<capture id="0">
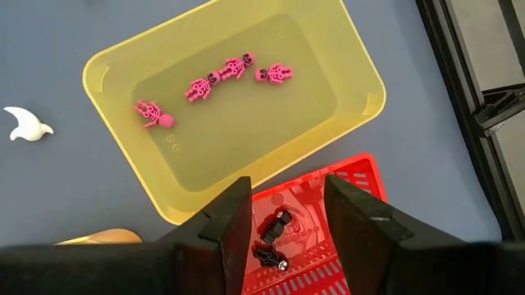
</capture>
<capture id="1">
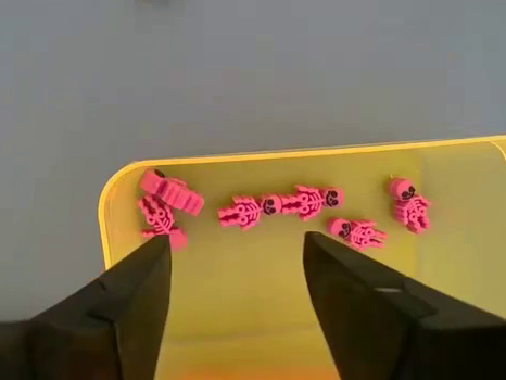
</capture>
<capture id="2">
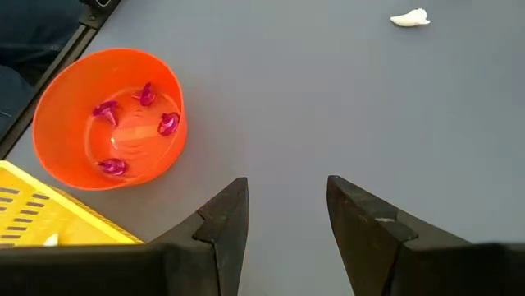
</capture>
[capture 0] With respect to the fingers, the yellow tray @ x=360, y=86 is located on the right.
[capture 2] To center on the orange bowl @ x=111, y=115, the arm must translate left.
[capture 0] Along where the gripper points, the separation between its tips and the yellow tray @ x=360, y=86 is 130 mm.
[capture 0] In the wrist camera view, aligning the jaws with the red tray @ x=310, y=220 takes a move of 37 mm right and 102 mm down.
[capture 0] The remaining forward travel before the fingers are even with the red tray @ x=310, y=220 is 122 mm.
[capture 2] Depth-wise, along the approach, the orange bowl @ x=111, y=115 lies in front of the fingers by 144 mm.
